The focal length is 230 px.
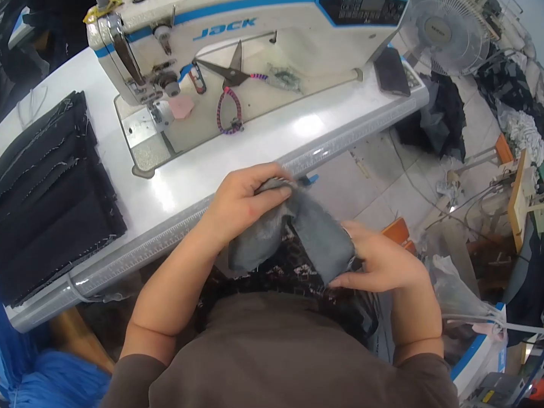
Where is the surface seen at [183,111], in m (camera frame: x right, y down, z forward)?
(-0.144, -0.151, 0.341)

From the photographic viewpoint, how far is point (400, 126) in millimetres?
1248

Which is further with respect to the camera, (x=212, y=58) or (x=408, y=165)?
(x=408, y=165)

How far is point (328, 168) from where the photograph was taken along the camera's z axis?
1.189 meters

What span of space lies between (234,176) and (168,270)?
14.6cm

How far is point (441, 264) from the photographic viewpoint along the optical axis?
2.284 feet

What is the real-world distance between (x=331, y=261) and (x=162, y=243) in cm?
23.9

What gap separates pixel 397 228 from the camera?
682mm

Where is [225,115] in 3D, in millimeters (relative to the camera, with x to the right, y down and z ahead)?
(-74, -142, 354)

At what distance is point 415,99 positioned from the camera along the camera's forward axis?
456 millimetres

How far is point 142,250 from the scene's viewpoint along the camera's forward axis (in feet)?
1.012

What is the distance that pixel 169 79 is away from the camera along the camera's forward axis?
8.96 inches

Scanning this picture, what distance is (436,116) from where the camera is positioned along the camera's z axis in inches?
34.47

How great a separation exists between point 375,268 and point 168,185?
300 millimetres

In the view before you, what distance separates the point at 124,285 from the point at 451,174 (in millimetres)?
1781

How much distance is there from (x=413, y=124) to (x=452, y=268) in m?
1.031

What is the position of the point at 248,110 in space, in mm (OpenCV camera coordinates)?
(-39, -156, 368)

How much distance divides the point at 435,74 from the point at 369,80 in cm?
106.4

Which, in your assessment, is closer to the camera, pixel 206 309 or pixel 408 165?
pixel 206 309

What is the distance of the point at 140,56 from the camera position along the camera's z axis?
175 millimetres
